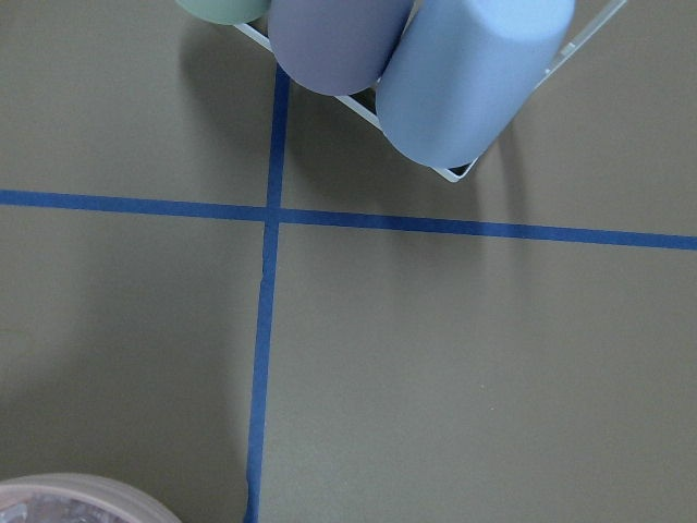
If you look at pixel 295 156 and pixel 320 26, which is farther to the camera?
pixel 295 156

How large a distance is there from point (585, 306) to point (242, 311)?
24.6 centimetres

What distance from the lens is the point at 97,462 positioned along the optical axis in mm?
336

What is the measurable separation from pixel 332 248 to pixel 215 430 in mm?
148

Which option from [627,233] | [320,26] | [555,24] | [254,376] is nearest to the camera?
[555,24]

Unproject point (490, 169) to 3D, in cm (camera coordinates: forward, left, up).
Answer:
(36.6, -10.2, 6.6)

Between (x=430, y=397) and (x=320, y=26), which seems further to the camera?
(x=430, y=397)

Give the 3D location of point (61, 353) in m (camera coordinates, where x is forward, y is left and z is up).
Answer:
(0.338, 0.194, -0.063)

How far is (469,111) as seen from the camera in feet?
0.81

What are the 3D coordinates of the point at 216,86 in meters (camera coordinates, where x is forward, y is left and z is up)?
(0.355, 0.094, 0.122)

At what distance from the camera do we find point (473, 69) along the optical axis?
224mm

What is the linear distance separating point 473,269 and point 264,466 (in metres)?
0.20

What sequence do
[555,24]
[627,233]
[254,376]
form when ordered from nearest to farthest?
[555,24] < [254,376] < [627,233]

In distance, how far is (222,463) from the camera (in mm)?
342

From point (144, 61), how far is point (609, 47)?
341 mm

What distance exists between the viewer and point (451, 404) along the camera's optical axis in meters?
0.35

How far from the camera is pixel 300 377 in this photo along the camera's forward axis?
0.35 meters

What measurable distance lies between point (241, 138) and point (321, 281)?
11.5cm

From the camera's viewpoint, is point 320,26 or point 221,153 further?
point 221,153

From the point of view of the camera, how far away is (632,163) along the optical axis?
0.37m

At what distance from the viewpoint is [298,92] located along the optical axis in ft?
1.18

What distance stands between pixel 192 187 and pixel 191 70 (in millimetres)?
84

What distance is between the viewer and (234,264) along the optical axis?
350 mm
